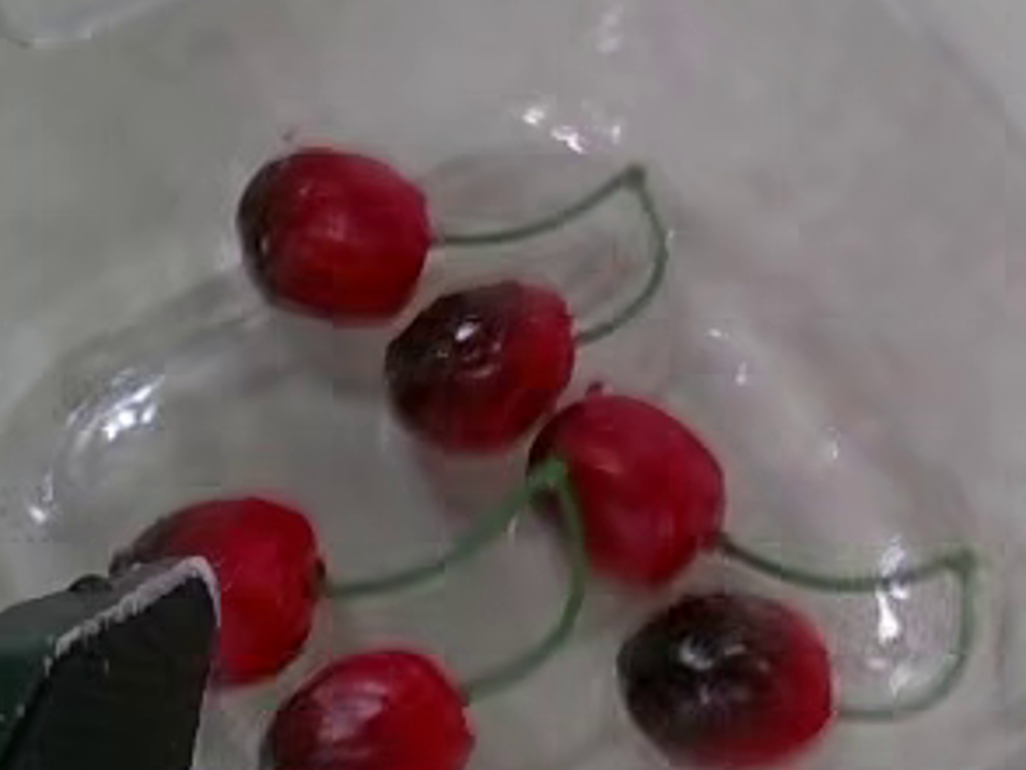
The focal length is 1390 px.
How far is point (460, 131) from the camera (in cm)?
24.9
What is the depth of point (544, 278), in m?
0.238
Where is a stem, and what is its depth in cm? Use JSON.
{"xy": [551, 477], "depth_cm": 21.0}
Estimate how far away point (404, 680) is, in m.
0.195
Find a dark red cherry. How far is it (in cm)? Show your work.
Pixel: (723, 677)
Edges: (621, 684), (831, 684)
Span in the image = 831 - 621 = 210 px
Actual span ≈ 3.0 cm
Depth = focal length · actual span / span in the image = 1390 · 3.0 / 210 = 19.9 cm
